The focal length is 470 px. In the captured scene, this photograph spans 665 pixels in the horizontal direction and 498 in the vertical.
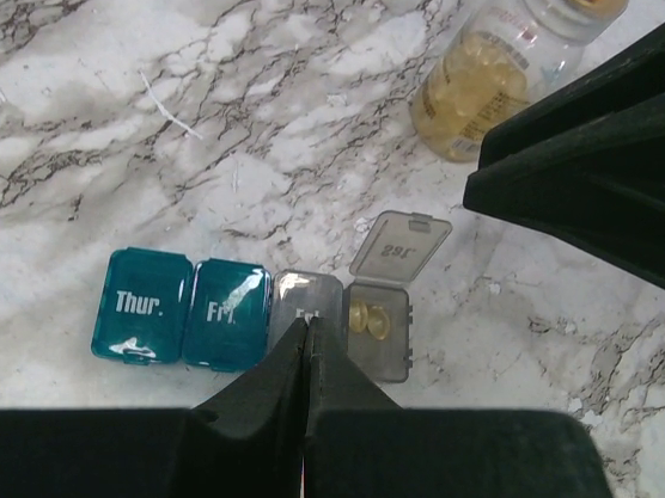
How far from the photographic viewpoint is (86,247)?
0.599 ft

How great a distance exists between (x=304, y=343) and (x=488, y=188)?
2.92 inches

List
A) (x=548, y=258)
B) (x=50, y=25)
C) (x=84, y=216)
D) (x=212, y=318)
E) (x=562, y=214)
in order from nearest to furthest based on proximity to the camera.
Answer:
(x=562, y=214), (x=212, y=318), (x=84, y=216), (x=50, y=25), (x=548, y=258)

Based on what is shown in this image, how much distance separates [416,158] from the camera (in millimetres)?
242

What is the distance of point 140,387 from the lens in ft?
0.562

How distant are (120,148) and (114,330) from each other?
85mm

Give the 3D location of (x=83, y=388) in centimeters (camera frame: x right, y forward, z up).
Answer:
(-9.0, 16.6, -5.0)

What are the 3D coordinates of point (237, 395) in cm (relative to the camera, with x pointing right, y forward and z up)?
(-1.7, 8.4, -2.7)

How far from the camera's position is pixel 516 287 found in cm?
23.3

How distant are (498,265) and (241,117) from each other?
0.144 meters

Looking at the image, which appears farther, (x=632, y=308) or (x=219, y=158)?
(x=632, y=308)

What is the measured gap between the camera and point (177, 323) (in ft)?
0.527

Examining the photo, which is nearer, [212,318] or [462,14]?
[212,318]

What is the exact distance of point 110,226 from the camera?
7.39 inches

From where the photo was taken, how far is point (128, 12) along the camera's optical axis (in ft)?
0.731

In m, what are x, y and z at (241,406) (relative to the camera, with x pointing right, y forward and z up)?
(-0.016, 0.078, -0.027)

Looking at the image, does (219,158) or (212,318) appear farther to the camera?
(219,158)

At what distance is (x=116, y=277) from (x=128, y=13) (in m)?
0.137

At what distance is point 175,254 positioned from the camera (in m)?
0.168

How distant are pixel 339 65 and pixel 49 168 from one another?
146 millimetres

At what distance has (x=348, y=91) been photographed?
24.4cm

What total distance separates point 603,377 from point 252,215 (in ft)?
0.622

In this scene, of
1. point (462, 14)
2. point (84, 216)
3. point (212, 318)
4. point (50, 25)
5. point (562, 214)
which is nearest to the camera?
point (562, 214)
